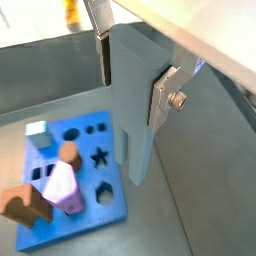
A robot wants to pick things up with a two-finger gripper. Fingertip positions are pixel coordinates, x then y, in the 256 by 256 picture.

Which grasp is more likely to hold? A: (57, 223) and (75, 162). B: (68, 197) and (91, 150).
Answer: A

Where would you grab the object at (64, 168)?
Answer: [[48, 214], [82, 173]]

